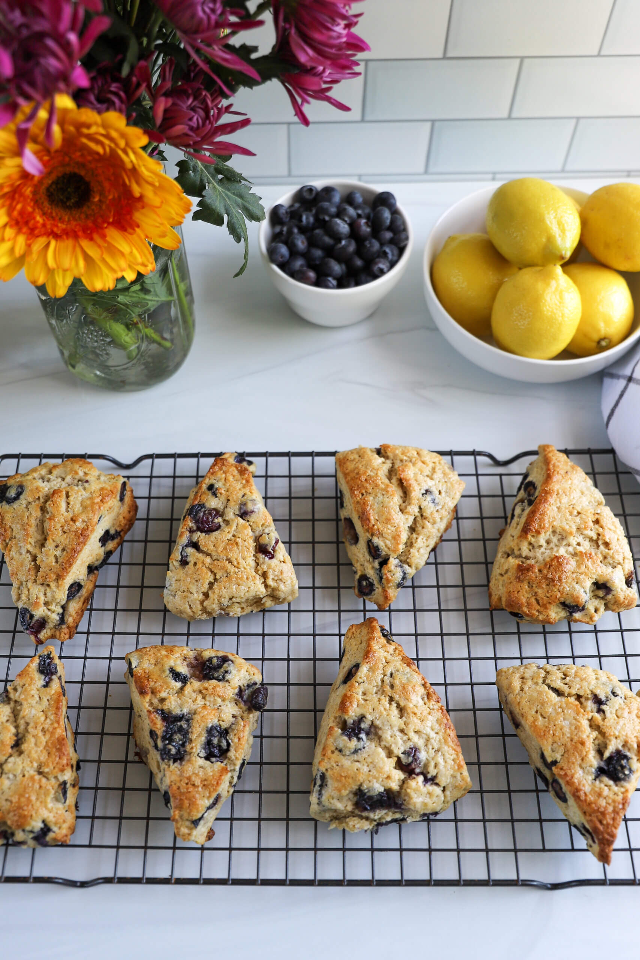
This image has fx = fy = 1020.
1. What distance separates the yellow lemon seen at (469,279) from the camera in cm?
70.7
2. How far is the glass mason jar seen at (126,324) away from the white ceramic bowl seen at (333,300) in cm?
14.8
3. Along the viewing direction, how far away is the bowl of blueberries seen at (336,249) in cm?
70.1
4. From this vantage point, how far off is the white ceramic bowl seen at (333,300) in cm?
70.8
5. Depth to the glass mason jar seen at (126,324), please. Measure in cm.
64.9
